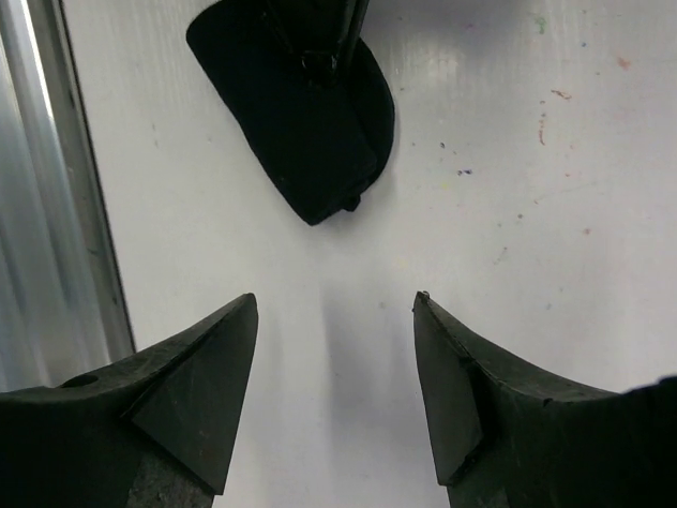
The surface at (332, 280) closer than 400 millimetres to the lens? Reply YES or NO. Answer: YES
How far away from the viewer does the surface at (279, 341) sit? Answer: 222 millimetres
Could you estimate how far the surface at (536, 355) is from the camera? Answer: 207 millimetres
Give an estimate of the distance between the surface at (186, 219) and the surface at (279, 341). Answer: 78 millimetres
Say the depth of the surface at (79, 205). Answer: 219 millimetres
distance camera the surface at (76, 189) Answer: 217 millimetres
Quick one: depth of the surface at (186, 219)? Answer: 214 millimetres
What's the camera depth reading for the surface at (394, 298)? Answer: 210 millimetres
